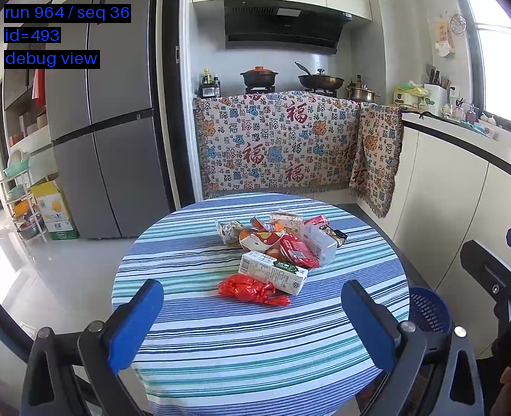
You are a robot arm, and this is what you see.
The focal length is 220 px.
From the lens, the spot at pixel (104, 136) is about 38 inches away.
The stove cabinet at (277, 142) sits 45 inches from the camera.
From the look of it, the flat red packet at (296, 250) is 16 inches from the camera.
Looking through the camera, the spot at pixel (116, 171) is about 42 inches away.
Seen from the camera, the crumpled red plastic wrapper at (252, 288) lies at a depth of 14 inches.
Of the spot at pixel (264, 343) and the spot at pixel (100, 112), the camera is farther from the spot at pixel (100, 112).
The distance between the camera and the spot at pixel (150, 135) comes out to 40 inches.
